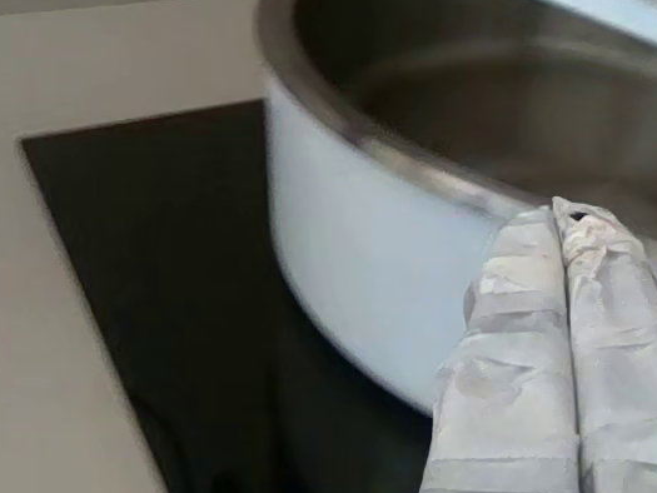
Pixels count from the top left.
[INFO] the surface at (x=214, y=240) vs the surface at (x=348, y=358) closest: The surface at (x=348, y=358).
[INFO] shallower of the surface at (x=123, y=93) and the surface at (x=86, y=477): The surface at (x=86, y=477).
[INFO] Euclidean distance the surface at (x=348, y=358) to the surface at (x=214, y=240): 97 millimetres.
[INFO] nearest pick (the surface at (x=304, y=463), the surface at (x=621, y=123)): The surface at (x=304, y=463).
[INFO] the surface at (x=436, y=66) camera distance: 446 millimetres.
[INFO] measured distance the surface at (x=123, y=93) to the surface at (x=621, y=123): 285 millimetres.
